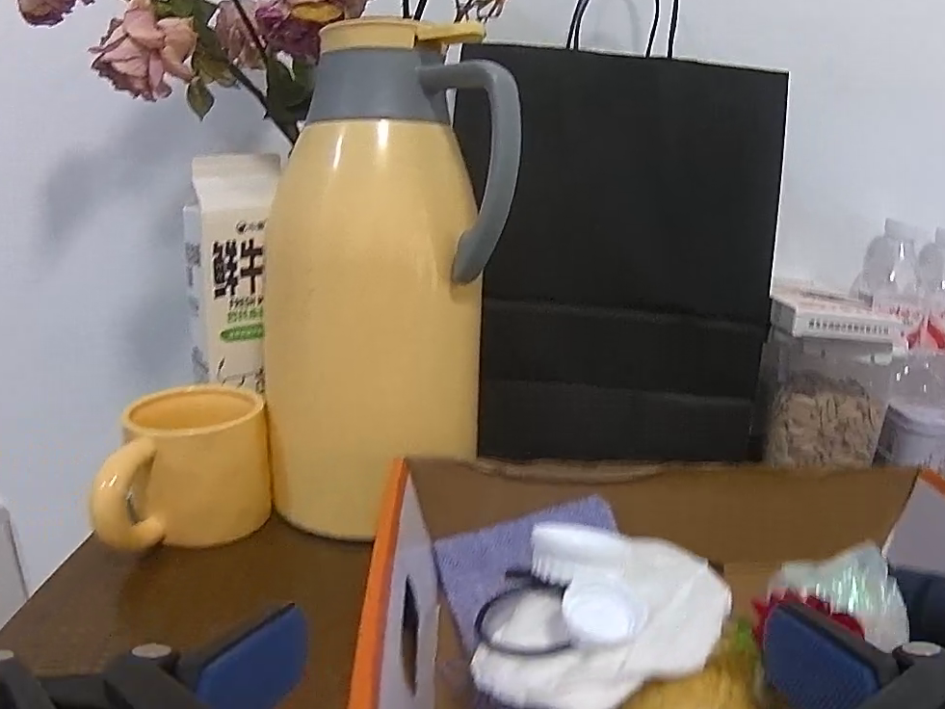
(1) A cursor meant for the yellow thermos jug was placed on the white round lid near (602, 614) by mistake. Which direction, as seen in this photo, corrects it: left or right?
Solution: Left
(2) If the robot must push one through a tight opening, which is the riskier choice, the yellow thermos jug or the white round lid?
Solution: The yellow thermos jug
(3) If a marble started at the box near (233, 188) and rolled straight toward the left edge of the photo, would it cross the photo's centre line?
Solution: No
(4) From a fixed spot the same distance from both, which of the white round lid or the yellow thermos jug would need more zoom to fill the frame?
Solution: The white round lid
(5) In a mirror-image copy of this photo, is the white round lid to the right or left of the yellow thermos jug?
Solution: Left
